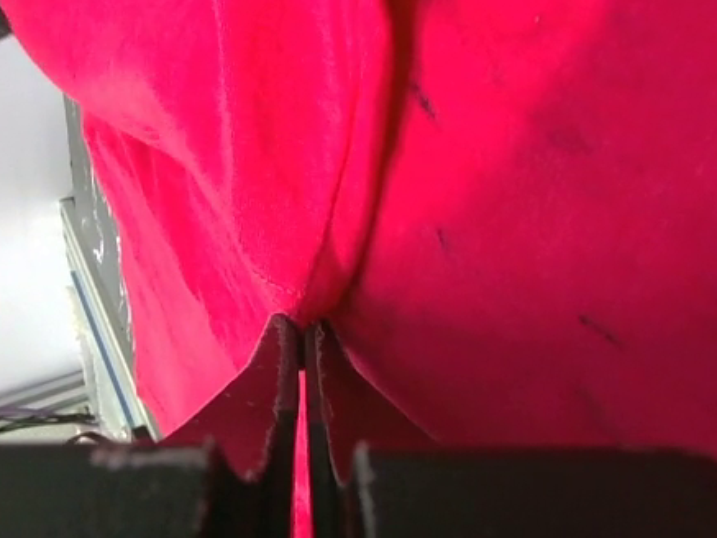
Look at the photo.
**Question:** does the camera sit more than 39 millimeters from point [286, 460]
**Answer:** yes

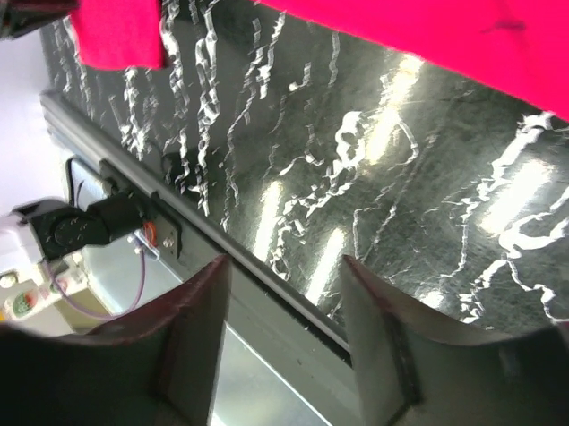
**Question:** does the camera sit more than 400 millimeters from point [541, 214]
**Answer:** no

